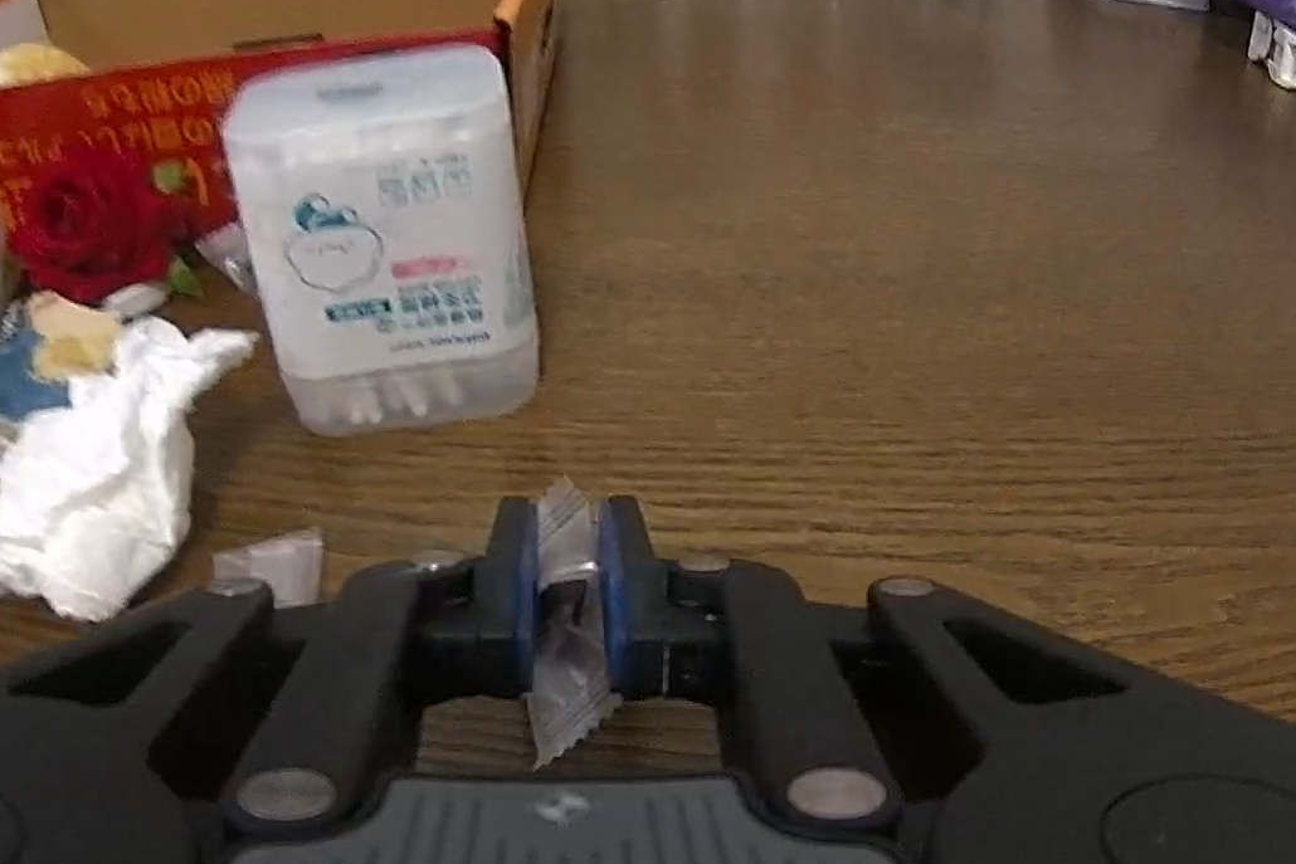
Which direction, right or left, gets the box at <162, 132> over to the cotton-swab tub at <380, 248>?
right
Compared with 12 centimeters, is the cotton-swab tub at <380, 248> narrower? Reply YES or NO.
YES
